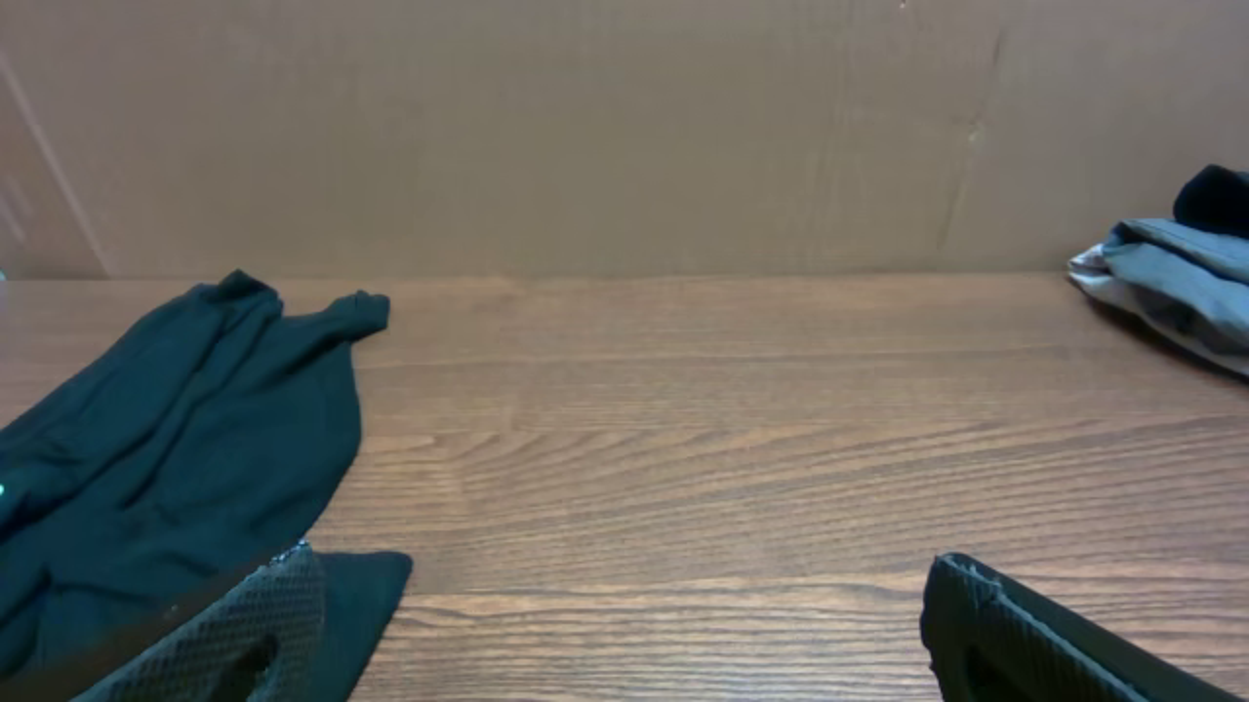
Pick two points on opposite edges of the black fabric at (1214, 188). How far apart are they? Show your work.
Actual size ≈ 5.1 cm
Endpoints: (1209, 230), (1217, 166)
Size in the image = sqrt((1217 - 1209)^2 + (230 - 166)^2) = 64 px
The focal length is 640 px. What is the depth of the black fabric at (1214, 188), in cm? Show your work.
Depth = focal length * actual size / size in the image = 640 * 5.1 / 64 = 51.0 cm
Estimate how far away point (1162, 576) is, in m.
0.311
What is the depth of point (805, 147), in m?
0.571
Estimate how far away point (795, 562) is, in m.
0.314
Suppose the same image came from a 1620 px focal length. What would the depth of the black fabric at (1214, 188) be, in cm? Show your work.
Depth = focal length * actual size / size in the image = 1620 * 5.1 / 64 = 129.1 cm
